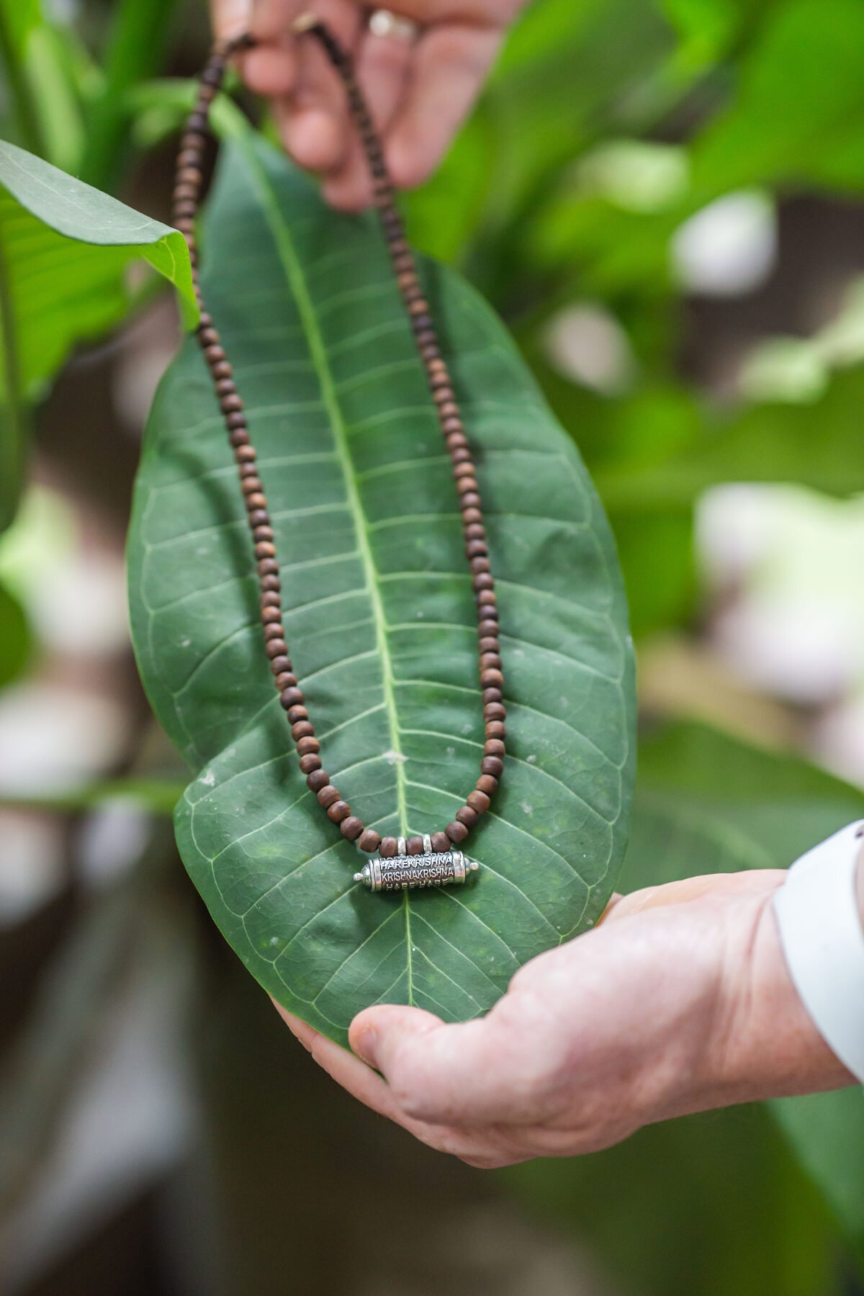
What's the large green leaf located at (376, 623)'s width? No need to be exact. Answer in a sentence.
The real width of the large green leaf located at (376, 623) is roughly 6 inches.
What's the range from the camera to the large green leaf located at (376, 623)? No need to be exact. Answer in a sentence.
Seen from the camera, the large green leaf located at (376, 623) lies at a depth of 19 inches.
how big is the large green leaf located at (376, 623) lengthwise
No need to be exact. Answer in a sentence.
End to end, the large green leaf located at (376, 623) spans about 11 inches.
i need the depth for the silver pendant located at (416, 868)
No need to be exact. Answer in a sentence.
Looking through the camera, the silver pendant located at (416, 868) is about 17 inches away.
